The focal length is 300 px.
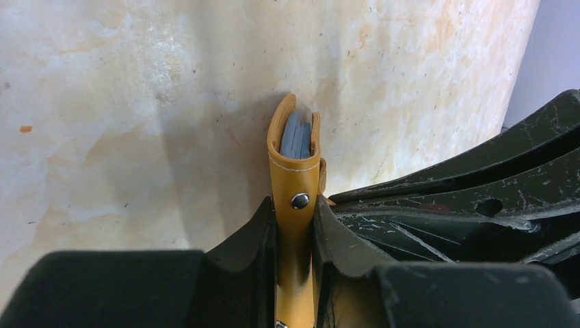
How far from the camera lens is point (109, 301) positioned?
0.099 feet

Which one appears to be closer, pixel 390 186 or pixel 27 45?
pixel 27 45

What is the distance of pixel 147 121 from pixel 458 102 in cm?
36.0

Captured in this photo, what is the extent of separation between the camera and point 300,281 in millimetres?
125

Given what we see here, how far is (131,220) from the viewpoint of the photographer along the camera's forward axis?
11.8cm

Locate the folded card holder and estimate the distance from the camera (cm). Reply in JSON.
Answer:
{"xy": [294, 171], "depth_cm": 10.0}

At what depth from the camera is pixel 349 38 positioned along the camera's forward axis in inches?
6.99

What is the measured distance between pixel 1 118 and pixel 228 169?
81 millimetres

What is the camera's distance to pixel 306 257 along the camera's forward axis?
4.72 inches

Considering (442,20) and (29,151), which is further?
(442,20)

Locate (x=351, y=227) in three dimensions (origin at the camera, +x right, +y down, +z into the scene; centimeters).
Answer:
(3.1, 3.4, 15.9)

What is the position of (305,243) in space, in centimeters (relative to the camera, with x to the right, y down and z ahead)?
(0.4, 3.1, 11.5)

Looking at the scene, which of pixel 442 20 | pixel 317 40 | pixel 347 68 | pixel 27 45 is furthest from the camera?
pixel 442 20

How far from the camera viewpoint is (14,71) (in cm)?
8.1

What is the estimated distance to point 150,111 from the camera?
0.361 ft

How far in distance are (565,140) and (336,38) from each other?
11.7 centimetres

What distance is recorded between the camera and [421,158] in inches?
12.82

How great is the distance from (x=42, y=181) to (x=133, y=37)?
2.17 inches
